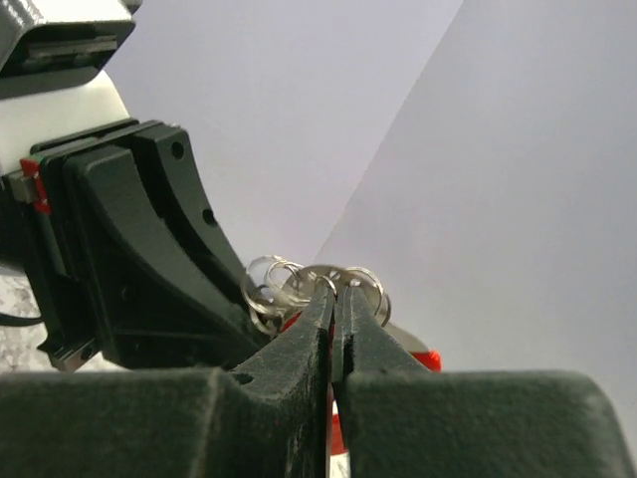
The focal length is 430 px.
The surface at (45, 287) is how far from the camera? About 178 mm.
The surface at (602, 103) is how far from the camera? About 607 mm.
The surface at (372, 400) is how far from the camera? About 33 mm.
